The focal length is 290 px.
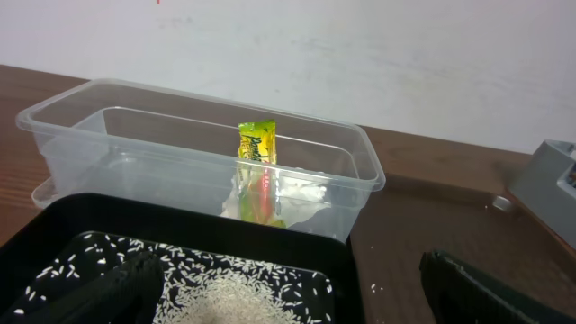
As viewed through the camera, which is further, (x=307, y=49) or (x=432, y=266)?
(x=307, y=49)

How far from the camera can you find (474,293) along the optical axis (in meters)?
0.068

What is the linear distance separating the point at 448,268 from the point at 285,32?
523 mm

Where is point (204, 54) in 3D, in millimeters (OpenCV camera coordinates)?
(-159, -201, 542)

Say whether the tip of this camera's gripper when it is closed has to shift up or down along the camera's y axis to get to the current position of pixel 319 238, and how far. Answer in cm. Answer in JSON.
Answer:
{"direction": "down", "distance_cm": 3.7}

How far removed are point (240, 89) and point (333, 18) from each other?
21.6 centimetres

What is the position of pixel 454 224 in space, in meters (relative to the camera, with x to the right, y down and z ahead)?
(0.225, 0.085, 0.398)

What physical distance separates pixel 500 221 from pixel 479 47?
337mm

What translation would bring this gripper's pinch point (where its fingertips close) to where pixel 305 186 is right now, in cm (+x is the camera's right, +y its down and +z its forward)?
(1.4, -1.3, 15.9)

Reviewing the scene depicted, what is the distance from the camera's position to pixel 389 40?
54.1 cm

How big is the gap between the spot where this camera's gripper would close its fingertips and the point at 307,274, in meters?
0.203

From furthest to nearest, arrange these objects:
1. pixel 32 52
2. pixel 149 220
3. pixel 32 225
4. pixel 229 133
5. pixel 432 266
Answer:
pixel 32 52 > pixel 229 133 > pixel 149 220 > pixel 32 225 > pixel 432 266

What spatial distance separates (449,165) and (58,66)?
76.0cm

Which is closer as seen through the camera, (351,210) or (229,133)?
(351,210)

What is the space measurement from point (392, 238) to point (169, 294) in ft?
0.819

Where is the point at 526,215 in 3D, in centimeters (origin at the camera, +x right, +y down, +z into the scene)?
(35.5, 8.0, 43.5)

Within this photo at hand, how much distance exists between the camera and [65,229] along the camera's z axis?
25.4cm

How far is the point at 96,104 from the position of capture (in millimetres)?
324

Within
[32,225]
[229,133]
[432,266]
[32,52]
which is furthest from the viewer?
[32,52]

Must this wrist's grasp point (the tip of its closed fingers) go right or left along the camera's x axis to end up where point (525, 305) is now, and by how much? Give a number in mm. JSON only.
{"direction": "right", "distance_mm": 51}

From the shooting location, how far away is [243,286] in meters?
0.258

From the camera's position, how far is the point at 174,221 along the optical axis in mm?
270

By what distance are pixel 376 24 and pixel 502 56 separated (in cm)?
26.3

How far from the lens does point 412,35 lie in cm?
53.8

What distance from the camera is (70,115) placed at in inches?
11.36

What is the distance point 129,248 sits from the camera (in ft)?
0.878

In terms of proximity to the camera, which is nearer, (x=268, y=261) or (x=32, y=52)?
(x=268, y=261)
